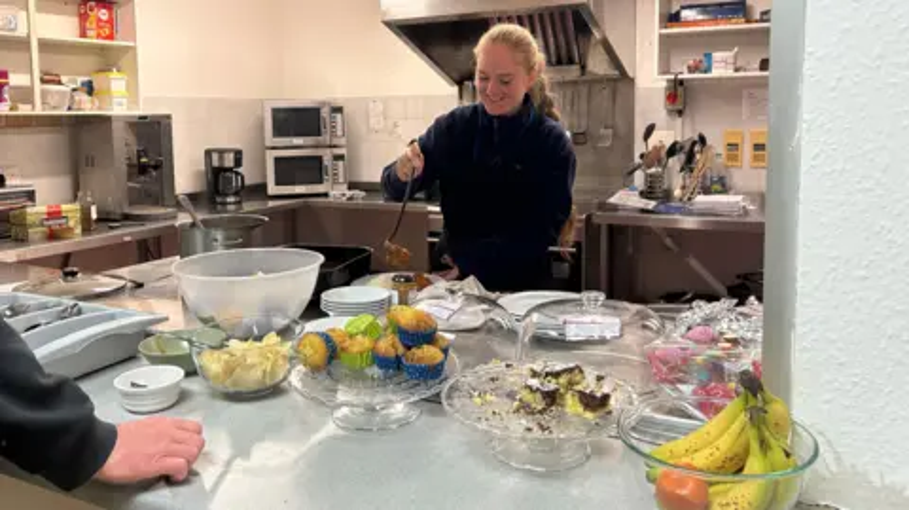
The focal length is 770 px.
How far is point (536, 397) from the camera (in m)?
1.018
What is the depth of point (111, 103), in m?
3.574
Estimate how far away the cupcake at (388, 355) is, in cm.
114.6
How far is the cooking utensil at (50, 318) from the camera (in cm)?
144.2
